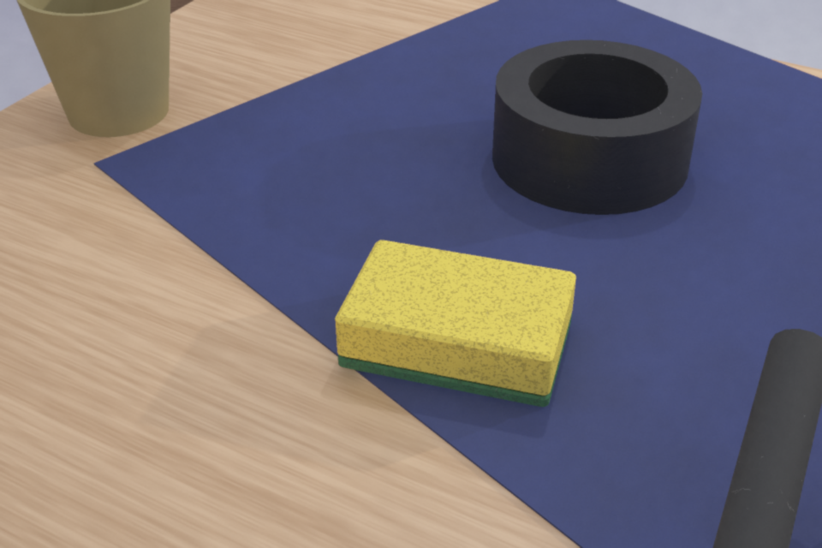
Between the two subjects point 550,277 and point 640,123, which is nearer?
point 550,277

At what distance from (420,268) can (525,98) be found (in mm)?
138

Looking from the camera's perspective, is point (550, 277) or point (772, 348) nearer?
point (772, 348)

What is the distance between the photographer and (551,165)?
558mm

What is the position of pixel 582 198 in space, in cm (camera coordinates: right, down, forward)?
(9.1, -4.0, 56.3)

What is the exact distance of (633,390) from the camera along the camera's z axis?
0.462 m

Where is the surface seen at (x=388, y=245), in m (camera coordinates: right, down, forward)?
(-0.011, -0.013, 0.498)

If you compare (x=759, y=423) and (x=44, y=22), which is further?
(x=44, y=22)

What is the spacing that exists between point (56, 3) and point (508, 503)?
0.421 metres

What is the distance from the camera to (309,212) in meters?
0.572

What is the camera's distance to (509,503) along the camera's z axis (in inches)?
16.35

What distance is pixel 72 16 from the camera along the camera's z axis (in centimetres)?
57.7

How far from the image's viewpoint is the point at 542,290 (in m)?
0.471

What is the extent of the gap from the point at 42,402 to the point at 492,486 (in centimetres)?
19.8

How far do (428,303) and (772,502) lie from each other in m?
0.177

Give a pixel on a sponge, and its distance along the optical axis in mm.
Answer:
(457,322), 454 mm

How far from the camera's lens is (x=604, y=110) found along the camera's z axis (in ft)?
2.076

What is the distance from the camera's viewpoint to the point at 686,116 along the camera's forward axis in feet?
1.821
